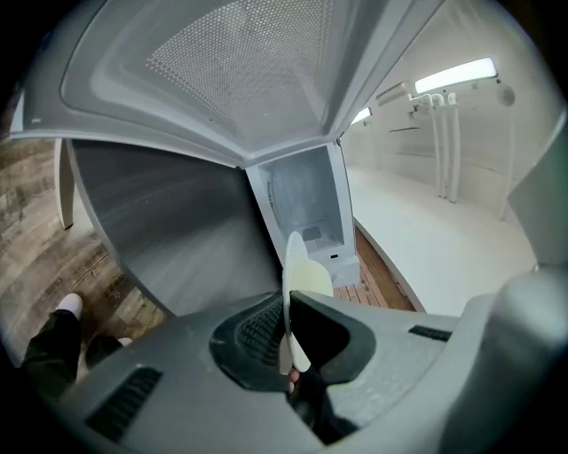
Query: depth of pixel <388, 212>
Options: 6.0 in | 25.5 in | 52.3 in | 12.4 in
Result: 52.3 in
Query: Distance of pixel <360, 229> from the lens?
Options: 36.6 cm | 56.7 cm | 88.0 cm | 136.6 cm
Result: 136.6 cm
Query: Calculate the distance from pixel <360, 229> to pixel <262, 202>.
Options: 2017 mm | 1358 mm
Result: 1358 mm
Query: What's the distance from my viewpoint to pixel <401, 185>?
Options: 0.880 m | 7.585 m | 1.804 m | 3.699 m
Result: 1.804 m
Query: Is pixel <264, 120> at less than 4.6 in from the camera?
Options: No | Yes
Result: No
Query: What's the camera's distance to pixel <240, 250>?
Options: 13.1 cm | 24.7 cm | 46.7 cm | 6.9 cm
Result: 24.7 cm
